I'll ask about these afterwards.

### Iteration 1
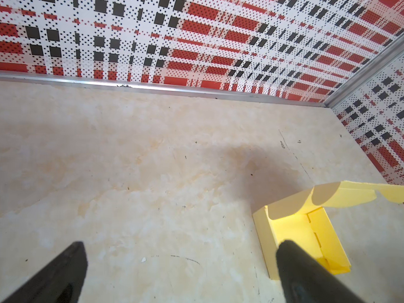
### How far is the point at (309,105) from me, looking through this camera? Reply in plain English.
Estimated at 79.1 centimeters.

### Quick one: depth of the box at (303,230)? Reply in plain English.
It's about 43.1 centimeters away.

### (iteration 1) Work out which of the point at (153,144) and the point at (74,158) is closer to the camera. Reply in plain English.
The point at (74,158) is closer to the camera.


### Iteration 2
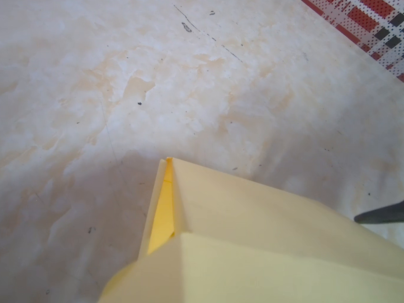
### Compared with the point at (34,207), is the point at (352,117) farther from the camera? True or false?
True.

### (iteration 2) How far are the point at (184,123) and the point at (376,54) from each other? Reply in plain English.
Approximately 59.5 centimeters.


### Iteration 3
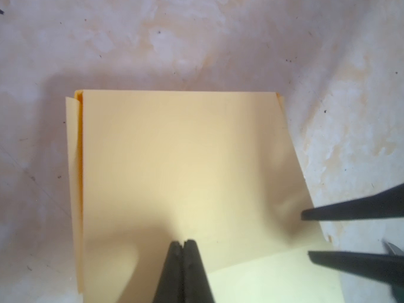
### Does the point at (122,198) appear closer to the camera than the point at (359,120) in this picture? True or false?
True.

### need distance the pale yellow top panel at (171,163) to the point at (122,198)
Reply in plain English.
Best guess: 3.2 centimeters.

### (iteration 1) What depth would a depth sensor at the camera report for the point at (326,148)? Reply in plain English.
That's 65.9 centimeters.

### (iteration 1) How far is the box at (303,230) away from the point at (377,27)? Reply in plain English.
Around 60.8 centimeters, point to point.


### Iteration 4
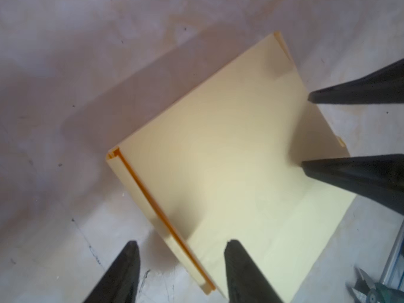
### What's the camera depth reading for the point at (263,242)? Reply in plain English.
That's 13.7 centimeters.

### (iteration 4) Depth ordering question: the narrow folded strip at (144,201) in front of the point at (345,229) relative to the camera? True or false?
True.


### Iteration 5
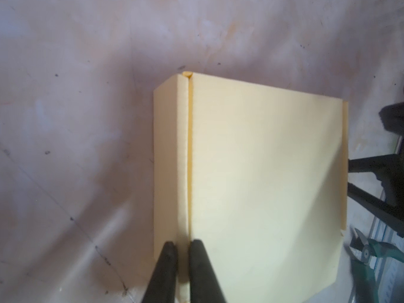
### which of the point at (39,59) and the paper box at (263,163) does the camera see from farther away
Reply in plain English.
The paper box at (263,163) is the more distant one.

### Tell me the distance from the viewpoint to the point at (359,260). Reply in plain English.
About 30.2 centimeters from the camera.

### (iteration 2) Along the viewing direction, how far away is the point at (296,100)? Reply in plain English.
About 32.3 centimeters.


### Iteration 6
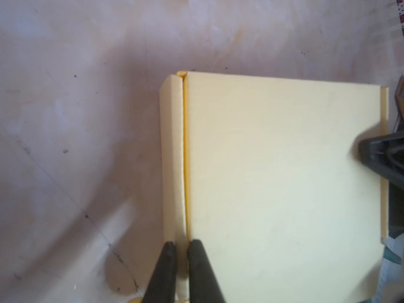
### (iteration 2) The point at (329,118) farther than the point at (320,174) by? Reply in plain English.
Roughly 5.9 centimeters.

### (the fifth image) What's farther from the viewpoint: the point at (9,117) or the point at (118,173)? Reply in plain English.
The point at (118,173), it's more distant.

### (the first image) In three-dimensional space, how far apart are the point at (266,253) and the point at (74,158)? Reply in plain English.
Close to 36.0 centimeters.

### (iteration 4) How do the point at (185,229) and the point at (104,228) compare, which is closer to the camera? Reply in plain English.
Going with the point at (185,229).

